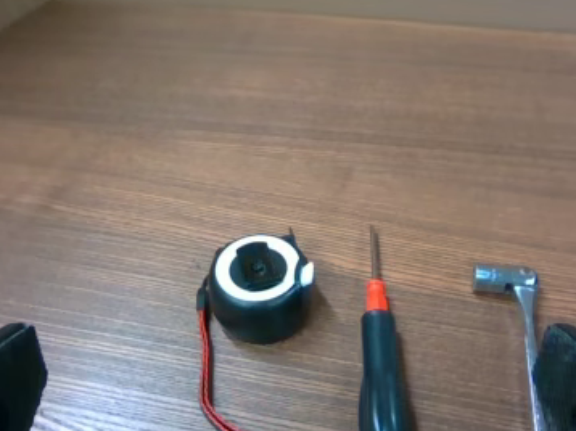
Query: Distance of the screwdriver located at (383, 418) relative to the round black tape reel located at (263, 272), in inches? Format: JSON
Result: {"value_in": 3.6}
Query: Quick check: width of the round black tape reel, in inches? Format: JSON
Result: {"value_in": 2.0}
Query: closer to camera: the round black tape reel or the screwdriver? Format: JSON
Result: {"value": "screwdriver"}
